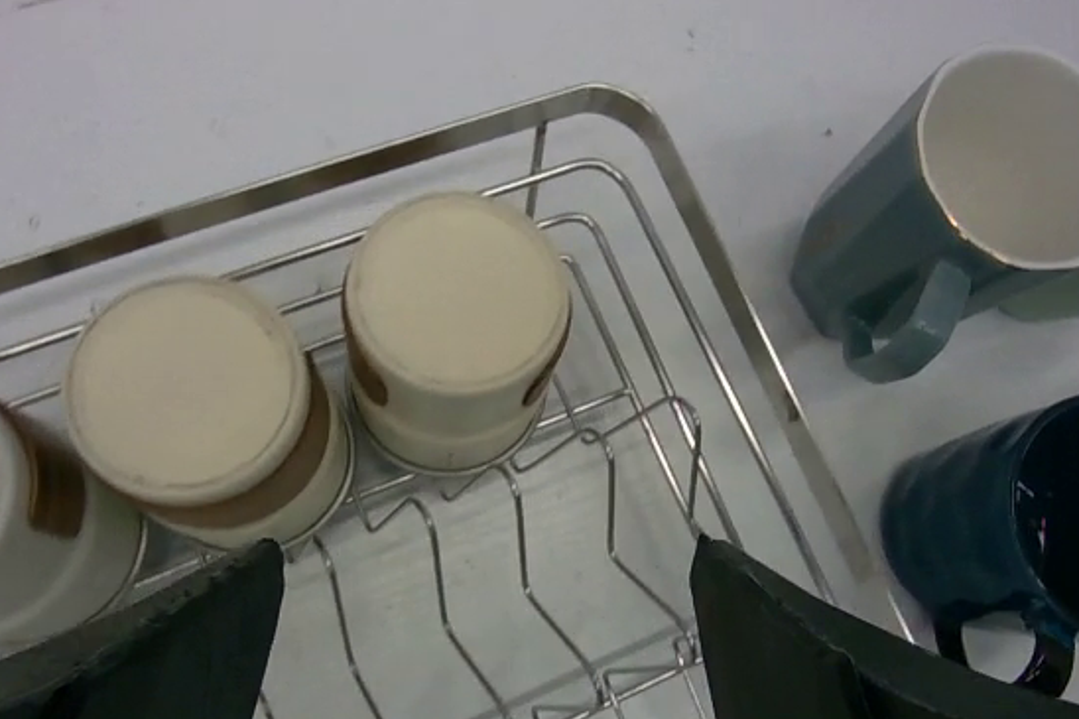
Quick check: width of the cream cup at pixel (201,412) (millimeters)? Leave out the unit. 59
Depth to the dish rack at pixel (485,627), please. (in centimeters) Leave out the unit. 31.1
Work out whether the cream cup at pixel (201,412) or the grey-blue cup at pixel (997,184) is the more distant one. grey-blue cup
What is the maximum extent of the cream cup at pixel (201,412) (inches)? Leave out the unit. 3.8
